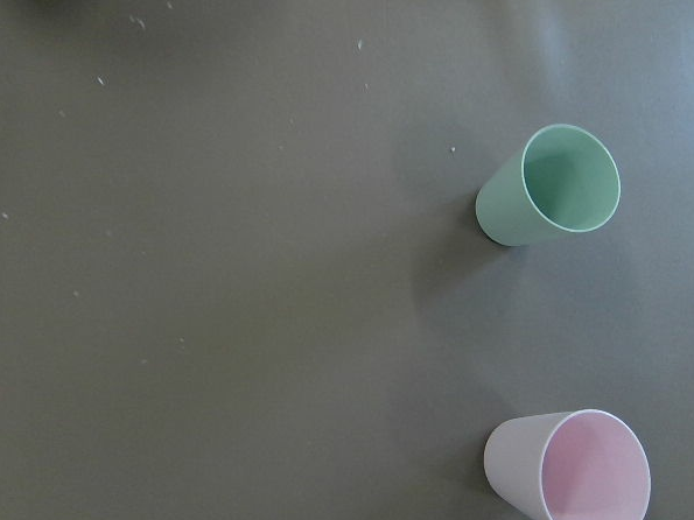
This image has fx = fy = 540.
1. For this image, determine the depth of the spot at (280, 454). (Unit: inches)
The camera is 10.8 in from the spot at (280, 454).
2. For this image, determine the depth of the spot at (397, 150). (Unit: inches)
The camera is 12.4 in from the spot at (397, 150).
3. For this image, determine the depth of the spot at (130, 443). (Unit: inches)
The camera is 10.2 in from the spot at (130, 443).
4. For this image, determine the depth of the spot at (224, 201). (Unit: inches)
The camera is 11.3 in from the spot at (224, 201).
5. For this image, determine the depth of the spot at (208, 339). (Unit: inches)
The camera is 10.8 in from the spot at (208, 339).
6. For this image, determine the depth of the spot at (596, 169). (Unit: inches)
The camera is 11.4 in from the spot at (596, 169).
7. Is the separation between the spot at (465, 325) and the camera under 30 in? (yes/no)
yes
